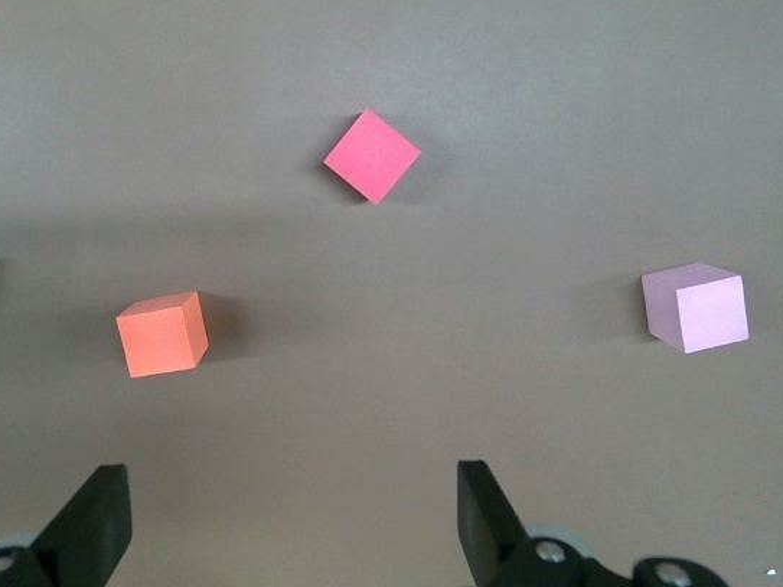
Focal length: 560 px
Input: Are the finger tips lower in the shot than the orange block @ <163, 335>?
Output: Yes.
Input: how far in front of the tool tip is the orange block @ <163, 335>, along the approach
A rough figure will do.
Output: Around 34 cm.
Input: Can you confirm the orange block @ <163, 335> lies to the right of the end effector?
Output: No.
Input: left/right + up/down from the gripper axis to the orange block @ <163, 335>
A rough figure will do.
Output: Left 14 cm and down 4 cm.
